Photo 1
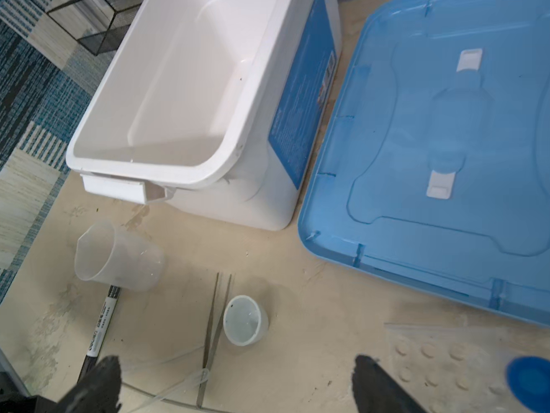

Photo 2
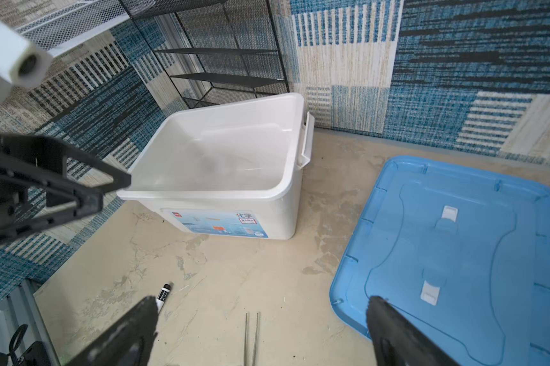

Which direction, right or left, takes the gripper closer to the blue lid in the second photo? right
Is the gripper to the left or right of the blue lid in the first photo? left
